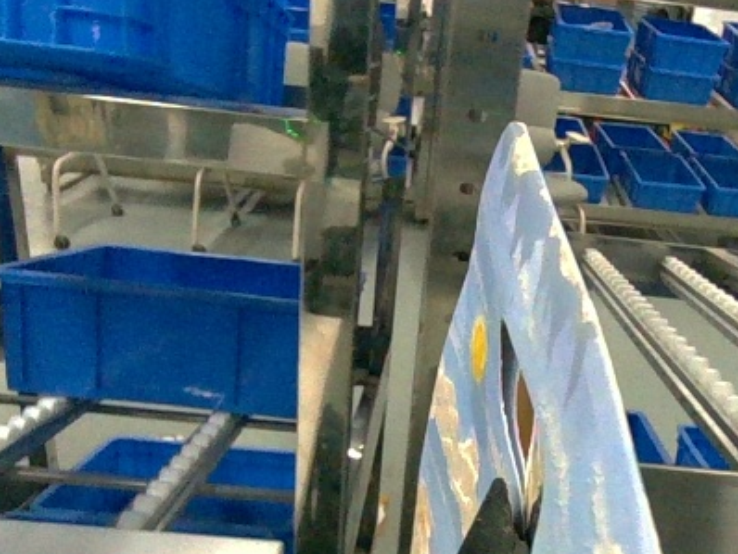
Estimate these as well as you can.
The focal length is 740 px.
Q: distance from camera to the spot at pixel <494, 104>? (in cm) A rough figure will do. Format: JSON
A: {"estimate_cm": 48}
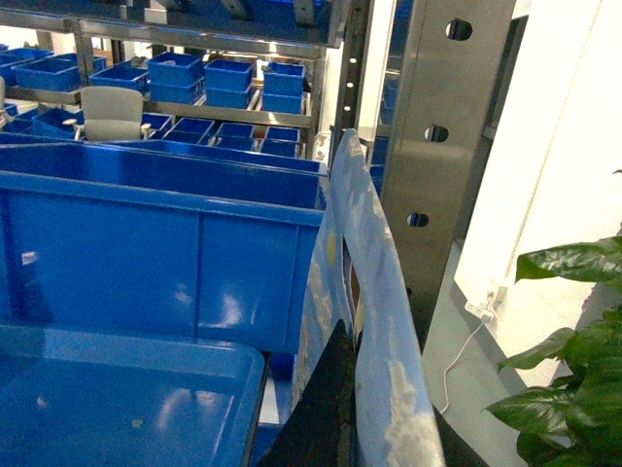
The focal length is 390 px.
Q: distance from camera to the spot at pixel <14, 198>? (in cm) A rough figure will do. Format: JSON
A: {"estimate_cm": 37}
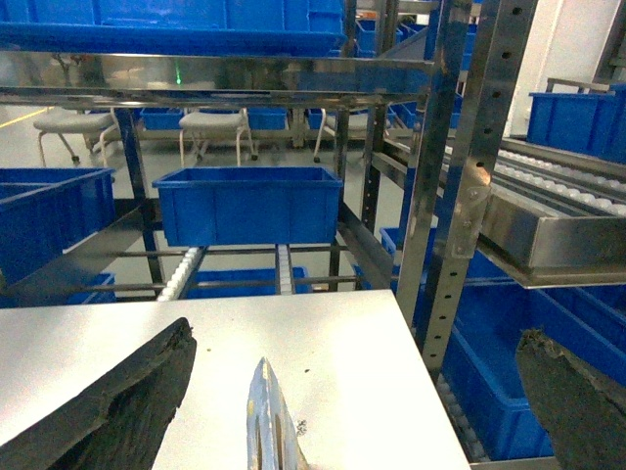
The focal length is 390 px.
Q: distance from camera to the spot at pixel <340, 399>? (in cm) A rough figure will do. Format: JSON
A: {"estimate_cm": 45}
